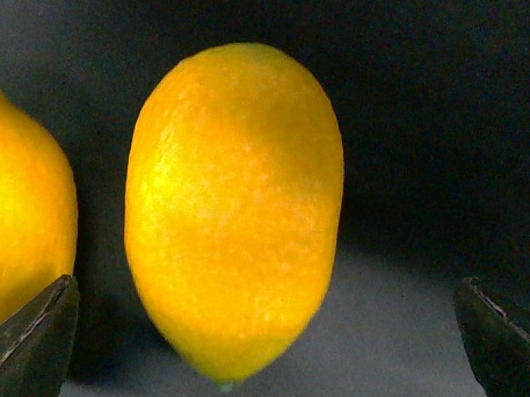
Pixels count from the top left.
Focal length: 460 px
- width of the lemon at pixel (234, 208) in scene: 0.048 metres
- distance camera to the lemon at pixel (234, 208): 0.094 metres
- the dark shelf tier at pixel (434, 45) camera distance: 0.145 metres
